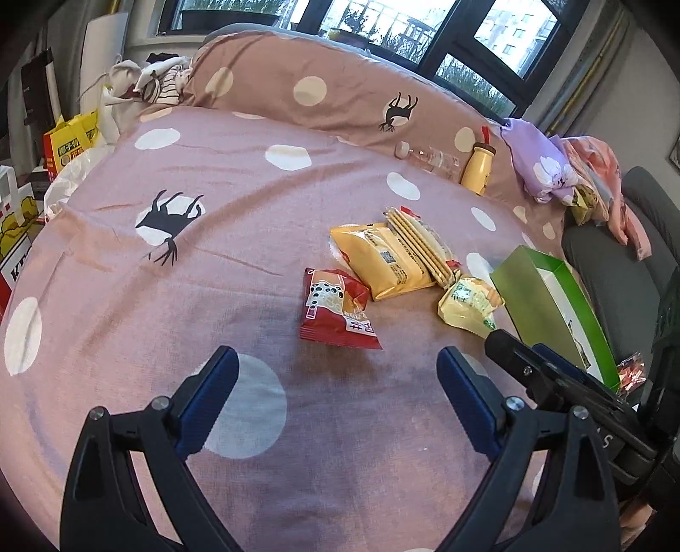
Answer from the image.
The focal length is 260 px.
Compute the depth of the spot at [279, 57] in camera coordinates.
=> I'd say 37.5 centimeters.
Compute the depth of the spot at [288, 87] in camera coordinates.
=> I'd say 42.1 centimeters.
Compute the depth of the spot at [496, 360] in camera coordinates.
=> I'd say 12.7 centimeters.
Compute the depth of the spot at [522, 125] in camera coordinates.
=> I'd say 55.2 centimeters.
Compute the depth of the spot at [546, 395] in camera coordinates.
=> I'd say 8.2 centimeters.
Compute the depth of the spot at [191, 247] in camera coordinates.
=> I'd say 19.3 centimeters.
